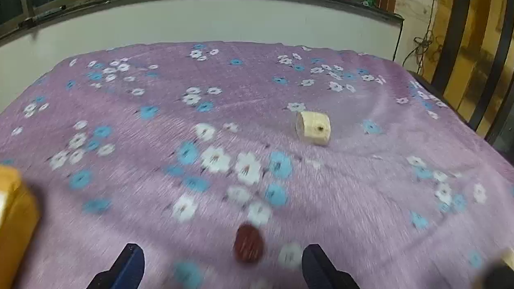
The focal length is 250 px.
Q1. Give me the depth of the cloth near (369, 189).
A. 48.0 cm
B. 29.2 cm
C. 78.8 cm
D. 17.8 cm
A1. D

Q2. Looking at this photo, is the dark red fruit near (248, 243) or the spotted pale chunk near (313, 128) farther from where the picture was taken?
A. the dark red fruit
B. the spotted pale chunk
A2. B

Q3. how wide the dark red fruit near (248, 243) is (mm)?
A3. 20 mm

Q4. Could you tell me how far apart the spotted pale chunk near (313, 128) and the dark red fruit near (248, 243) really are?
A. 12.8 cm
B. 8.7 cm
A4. A

